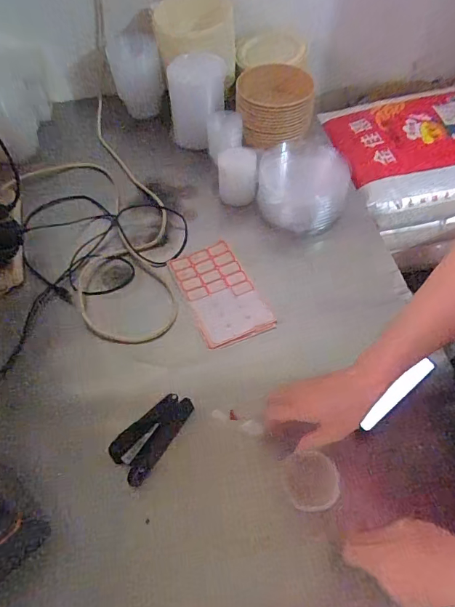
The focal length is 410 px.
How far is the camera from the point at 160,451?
548 mm

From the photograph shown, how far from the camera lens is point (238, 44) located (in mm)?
964

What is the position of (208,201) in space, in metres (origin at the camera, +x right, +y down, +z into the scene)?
(-0.037, -0.205, 0.809)

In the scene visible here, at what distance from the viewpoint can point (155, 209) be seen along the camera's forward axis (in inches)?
31.49

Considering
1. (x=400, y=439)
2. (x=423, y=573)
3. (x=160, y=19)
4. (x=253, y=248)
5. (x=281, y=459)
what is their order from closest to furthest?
1. (x=423, y=573)
2. (x=400, y=439)
3. (x=281, y=459)
4. (x=253, y=248)
5. (x=160, y=19)

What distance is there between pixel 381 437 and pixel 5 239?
2.176ft

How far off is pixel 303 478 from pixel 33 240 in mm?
589

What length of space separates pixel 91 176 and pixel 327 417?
0.715 metres

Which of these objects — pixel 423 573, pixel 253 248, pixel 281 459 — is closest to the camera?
pixel 423 573

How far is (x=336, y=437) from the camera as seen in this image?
1.546 feet

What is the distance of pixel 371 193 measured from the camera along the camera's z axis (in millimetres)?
868

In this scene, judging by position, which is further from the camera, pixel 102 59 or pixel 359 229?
pixel 102 59

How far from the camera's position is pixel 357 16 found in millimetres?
968

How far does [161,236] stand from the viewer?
77.7 cm

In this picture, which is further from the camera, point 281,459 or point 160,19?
point 160,19

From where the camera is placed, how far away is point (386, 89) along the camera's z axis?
1.141 metres

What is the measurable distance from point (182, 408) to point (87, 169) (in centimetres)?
59.3

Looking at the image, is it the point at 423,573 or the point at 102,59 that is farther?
the point at 102,59

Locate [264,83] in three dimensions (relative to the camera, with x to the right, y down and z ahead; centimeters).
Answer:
(7.5, -45.1, 82.8)

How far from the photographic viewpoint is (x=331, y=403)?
18.43 inches

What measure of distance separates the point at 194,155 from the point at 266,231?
27.6 cm

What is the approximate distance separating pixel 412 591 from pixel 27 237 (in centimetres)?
73.5

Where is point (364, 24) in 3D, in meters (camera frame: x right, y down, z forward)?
(0.336, -0.686, 0.996)
